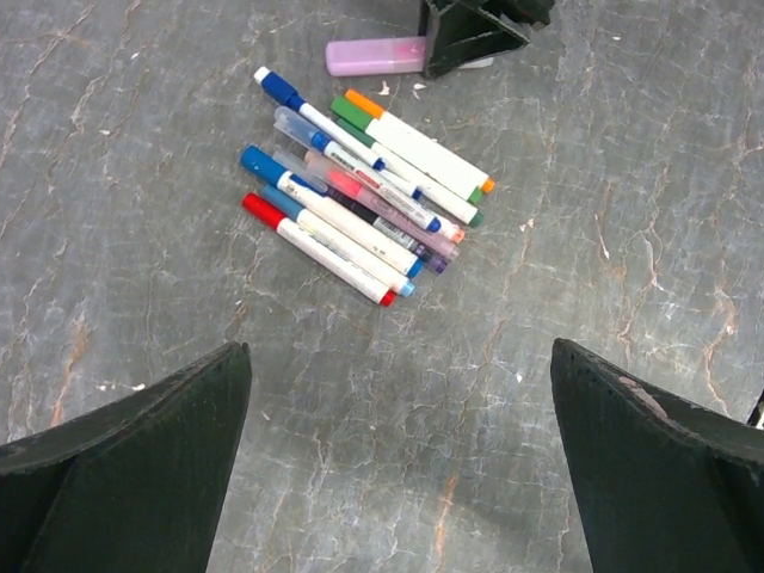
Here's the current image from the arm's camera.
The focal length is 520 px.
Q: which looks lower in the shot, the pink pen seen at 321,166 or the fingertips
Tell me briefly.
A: The fingertips are lower in the shot.
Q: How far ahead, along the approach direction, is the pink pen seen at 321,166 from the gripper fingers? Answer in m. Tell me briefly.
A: Still 0.202 meters.
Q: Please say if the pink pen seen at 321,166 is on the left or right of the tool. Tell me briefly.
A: Left.
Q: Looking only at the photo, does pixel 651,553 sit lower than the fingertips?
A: Yes.
